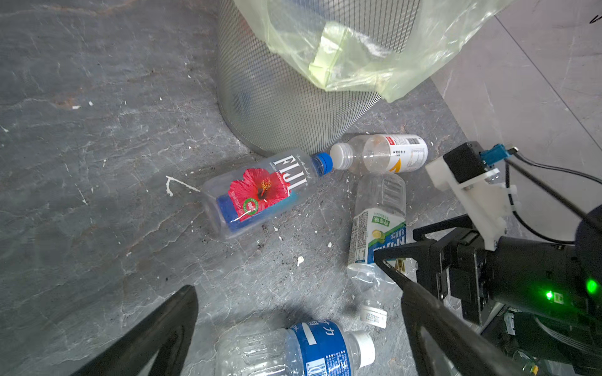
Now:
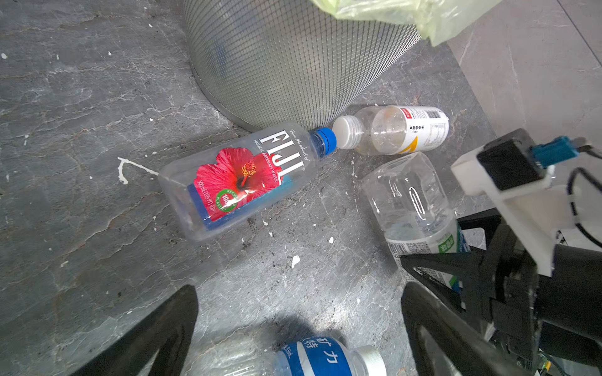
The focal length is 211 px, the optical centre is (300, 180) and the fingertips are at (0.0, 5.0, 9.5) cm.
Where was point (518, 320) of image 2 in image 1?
[466, 283]
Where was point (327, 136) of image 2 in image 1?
[325, 159]
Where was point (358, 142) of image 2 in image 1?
[351, 163]
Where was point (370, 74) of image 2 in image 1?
[355, 114]
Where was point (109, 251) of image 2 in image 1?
[159, 246]
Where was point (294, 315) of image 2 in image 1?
[299, 304]
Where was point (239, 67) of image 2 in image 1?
[258, 109]
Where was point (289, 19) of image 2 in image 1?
[296, 80]
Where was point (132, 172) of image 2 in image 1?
[176, 187]
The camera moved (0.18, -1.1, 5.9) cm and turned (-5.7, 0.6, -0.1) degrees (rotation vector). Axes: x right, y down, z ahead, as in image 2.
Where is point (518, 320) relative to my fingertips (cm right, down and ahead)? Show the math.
Match in image 1: (466, 283)
Lens distortion: small
With the camera's turn undone = (466, 283) rotated by (5.7, -0.6, 0.1) degrees = (456, 258)
Parallax in x = 456 - 518 = -62 px
Pixels from centre = 456 - 300 = 156 px
Depth = (focal length · move right - pixels from centre · move ahead) / parallax = (211 · 0.18 - 156 · 5.9) / (-62) = (37.98 - 920.4) / (-62) = -882.42 / (-62) = 14.2 cm
Right of the camera ≈ 14.7 cm
Down from the camera ≈ 8.8 cm
From the fingertips = (right, down, depth) - fingertips = (14.7, 8.8, 14.2) - (0.0, 5.0, 9.5) = (14.7, 3.8, 4.7) cm
Between the fingers? no
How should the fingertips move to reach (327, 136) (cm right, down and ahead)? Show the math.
Match in image 1: (325, 159)
Lens distortion: small
With the camera's turn undone = (325, 159) rotated by (5.7, -0.6, 0.1) degrees = (323, 138)
Parallax in x = 323 - 327 = -4 px, too small to triangulate
Estimated depth ≈ 24.3 cm
Right of the camera ≈ 3.2 cm
Down from the camera ≈ -4.8 cm
From the fingertips = (right, down, depth) - fingertips = (3.2, -4.8, 24.3) - (0.0, 5.0, 9.5) = (3.2, -9.8, 14.8) cm
Between the fingers? no
